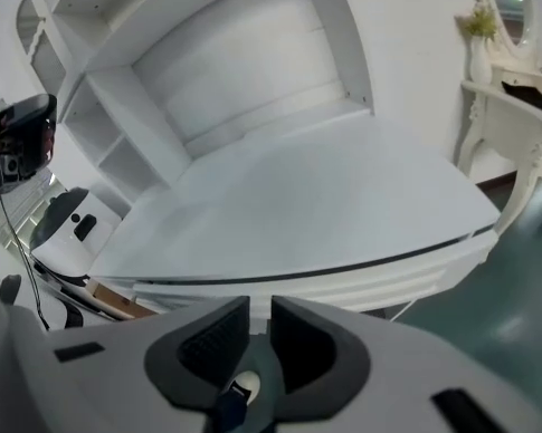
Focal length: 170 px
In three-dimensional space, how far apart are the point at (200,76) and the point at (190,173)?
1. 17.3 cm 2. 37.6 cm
2.
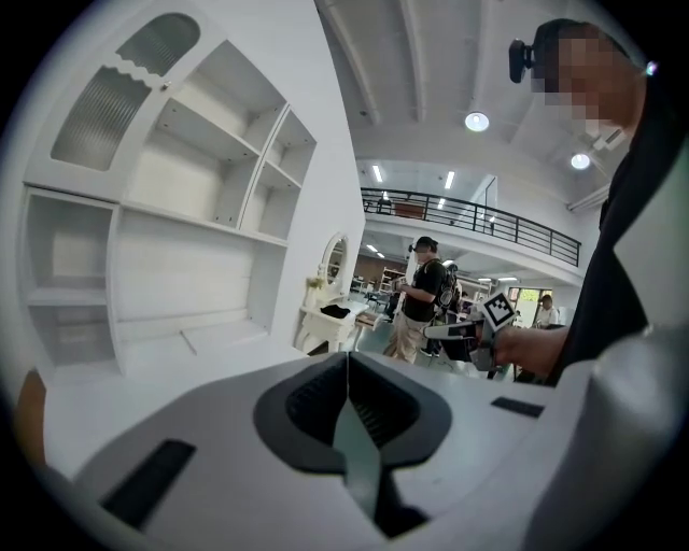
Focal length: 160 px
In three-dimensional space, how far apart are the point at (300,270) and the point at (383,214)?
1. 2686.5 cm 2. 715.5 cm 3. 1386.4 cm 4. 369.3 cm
4.
